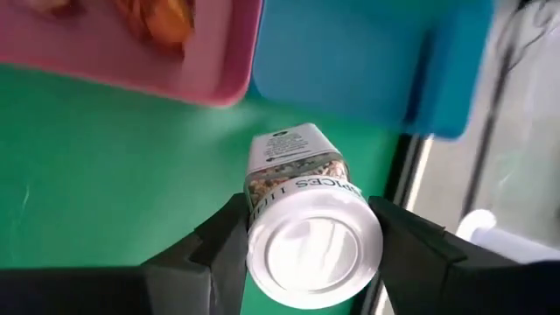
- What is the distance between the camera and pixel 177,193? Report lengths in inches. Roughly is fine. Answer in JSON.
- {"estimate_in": 9}
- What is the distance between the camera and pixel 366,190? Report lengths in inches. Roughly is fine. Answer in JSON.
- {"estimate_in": 11}
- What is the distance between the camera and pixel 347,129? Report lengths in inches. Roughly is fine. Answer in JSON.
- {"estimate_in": 11}
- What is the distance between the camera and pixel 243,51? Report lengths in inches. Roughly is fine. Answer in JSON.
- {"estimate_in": 7}
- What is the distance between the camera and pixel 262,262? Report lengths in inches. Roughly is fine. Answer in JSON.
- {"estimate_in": 3}
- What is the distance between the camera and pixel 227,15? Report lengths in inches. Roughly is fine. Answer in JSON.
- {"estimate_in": 9}
